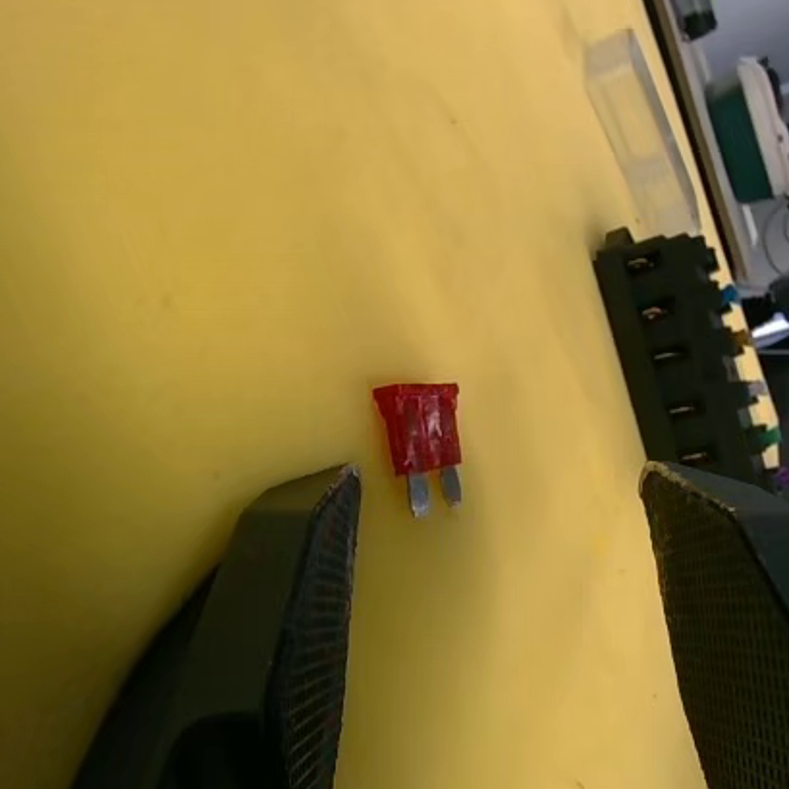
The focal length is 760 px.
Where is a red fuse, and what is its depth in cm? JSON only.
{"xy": [415, 425], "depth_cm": 11.5}
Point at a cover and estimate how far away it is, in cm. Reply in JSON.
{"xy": [637, 103], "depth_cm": 31.4}
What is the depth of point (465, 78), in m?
0.18
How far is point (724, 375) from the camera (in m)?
0.23
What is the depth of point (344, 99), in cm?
12.8
